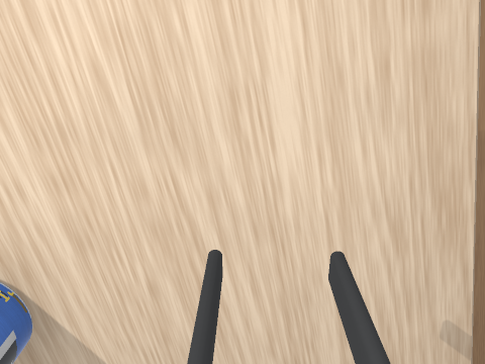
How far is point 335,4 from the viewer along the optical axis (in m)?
0.193

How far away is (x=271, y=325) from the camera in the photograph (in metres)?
0.272

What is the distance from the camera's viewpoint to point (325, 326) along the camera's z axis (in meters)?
0.271

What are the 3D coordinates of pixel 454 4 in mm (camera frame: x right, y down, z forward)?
(106, -89, 191)

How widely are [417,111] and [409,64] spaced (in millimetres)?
26

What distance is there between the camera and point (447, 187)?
0.229 m

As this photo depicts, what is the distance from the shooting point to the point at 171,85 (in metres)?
0.210

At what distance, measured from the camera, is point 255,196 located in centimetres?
23.4

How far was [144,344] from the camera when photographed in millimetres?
281

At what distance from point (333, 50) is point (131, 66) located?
10.7cm

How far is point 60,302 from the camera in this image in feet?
0.878

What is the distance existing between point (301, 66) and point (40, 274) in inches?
8.38

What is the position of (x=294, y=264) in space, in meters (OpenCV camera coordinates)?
(0.034, 0.054, 0.252)

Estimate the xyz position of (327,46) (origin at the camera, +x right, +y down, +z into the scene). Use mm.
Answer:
(45, -71, 200)

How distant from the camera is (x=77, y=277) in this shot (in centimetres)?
25.9

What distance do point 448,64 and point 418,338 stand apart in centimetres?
18.9
